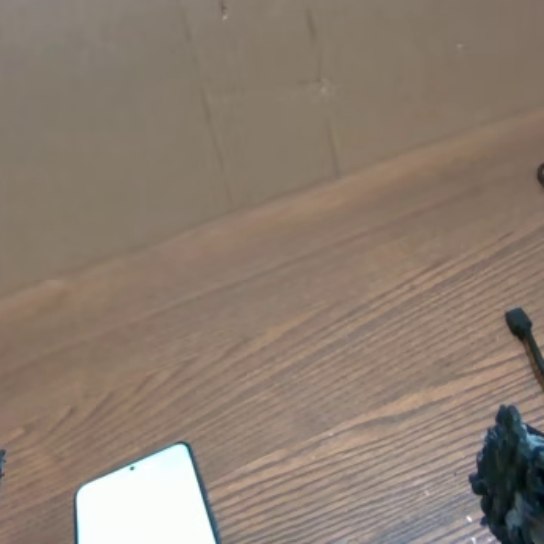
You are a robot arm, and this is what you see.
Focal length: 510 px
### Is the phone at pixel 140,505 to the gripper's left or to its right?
left

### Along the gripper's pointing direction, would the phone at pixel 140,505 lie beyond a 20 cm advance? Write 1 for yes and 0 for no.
0

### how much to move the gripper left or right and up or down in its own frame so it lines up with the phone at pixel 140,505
left by 6.1 cm / down by 18.2 cm

